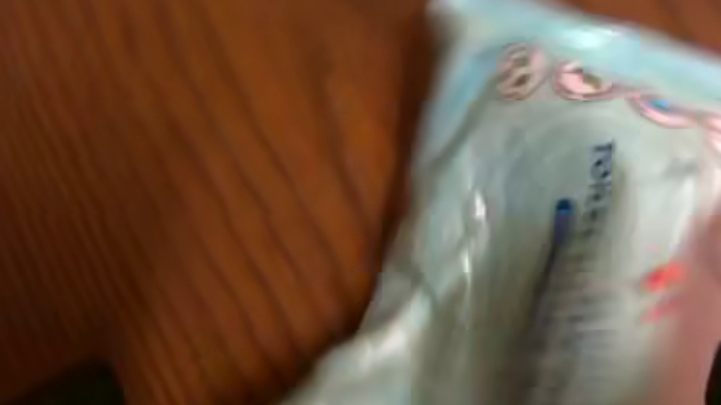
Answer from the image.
- I need to know which of pixel (135, 129) and the pale blue-and-white packet located at (573, 246) is farther from the camera.
- It's pixel (135, 129).
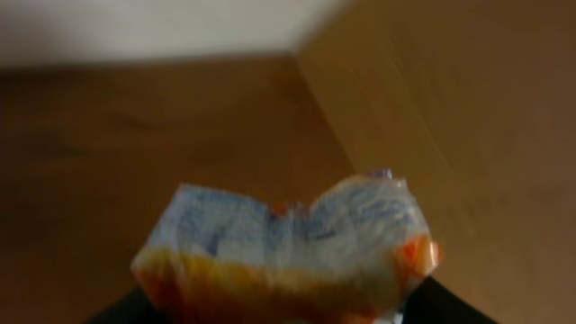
- I need to know which of pixel (383, 170) and pixel (144, 303) is farther from the camera.
- It's pixel (383, 170).
